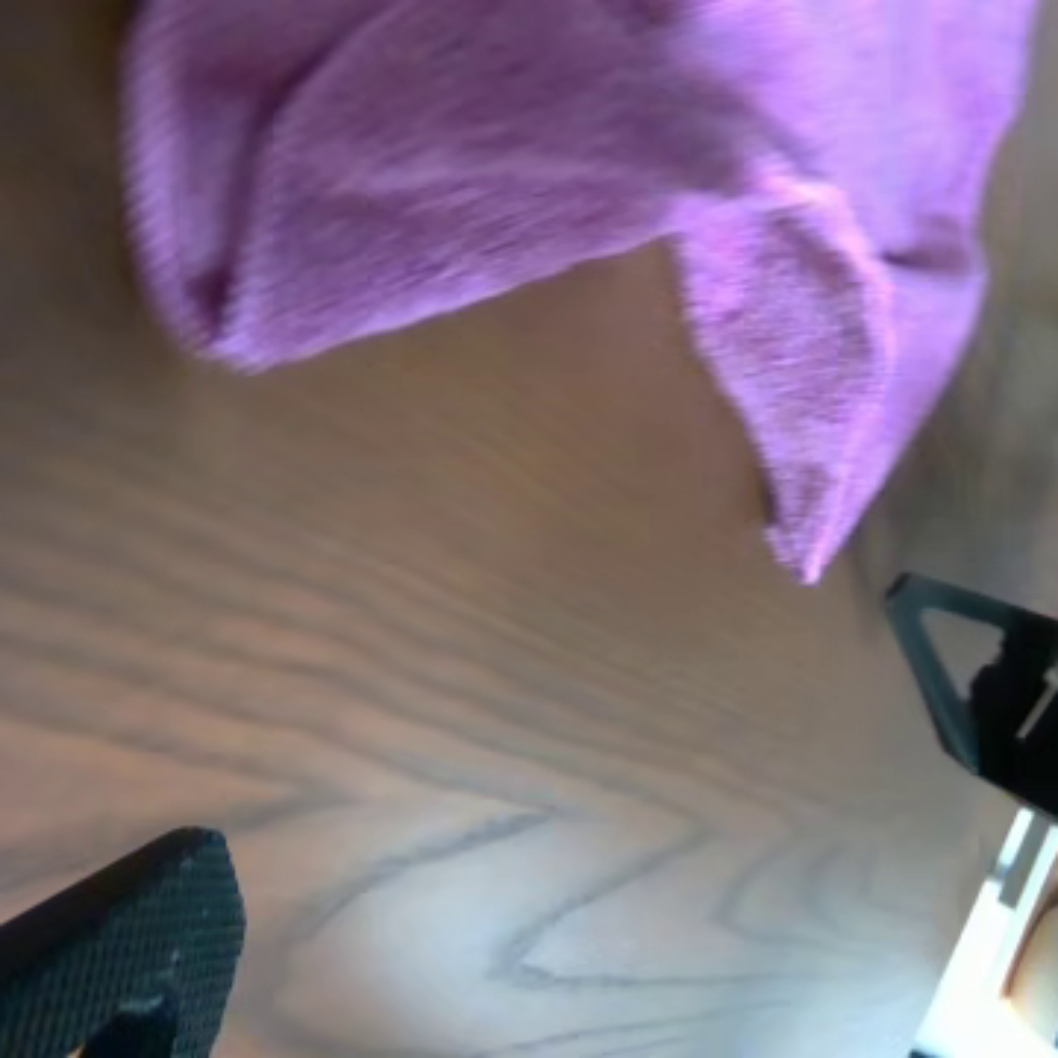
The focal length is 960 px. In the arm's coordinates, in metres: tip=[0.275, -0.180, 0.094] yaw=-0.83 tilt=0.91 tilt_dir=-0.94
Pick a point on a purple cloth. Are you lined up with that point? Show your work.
Purple cloth: pixel (398, 151)
Where the gripper would land if it went straight down: (119, 519)
Offset right in the image ≈ 0.039 m
Offset up in the image ≈ 0.055 m
Image right, in the arm's axes = (cos(yaw), sin(yaw)) = (cos(-0.83), sin(-0.83)) = (0.675, -0.738)
Image up, in the arm's axes = (-sin(yaw), cos(yaw)) = (0.738, 0.675)
Move = offset right × image right + offset up × image up = 0.039 × (0.675, -0.738) + 0.055 × (0.738, 0.675) = (0.067, 0.008) m
New position = tip + move = (0.275, -0.180) + (0.067, 0.008) = (0.342, -0.172) m
Length of the move = √(0.067² + 0.008²) = 0.067 m
Lined up (within 0.02 m)? 0.067 ≥ 0.02, so no
